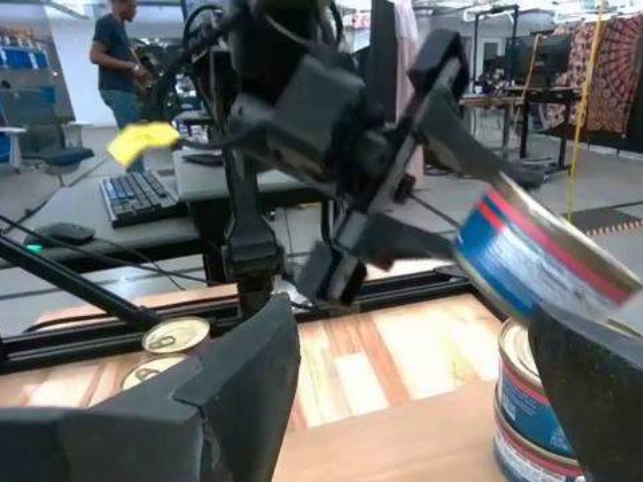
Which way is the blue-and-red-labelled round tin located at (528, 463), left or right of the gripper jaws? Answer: right
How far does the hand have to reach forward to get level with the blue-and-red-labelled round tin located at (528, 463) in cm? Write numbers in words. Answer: eight centimetres
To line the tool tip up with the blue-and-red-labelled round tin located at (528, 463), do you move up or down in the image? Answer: down
